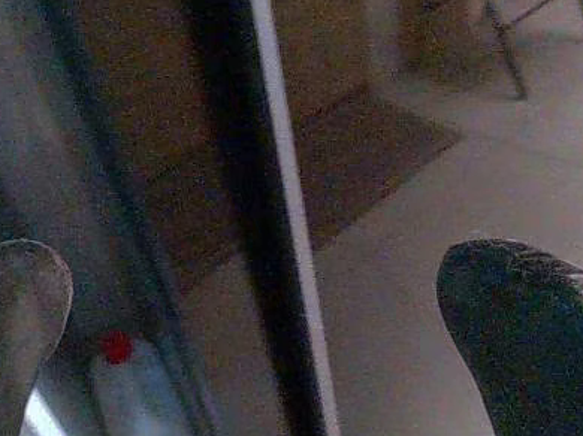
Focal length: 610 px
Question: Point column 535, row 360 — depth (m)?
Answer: approximately 0.076 m

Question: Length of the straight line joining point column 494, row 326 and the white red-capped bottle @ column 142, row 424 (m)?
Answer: approximately 0.642 m

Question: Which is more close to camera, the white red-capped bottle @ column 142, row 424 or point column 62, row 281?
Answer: point column 62, row 281

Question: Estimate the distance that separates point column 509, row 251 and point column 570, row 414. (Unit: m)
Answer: approximately 0.025 m

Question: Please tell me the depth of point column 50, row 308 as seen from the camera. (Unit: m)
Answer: approximately 0.091 m

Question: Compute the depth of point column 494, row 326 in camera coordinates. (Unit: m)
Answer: approximately 0.084 m

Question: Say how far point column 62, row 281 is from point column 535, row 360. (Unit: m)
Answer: approximately 0.072 m

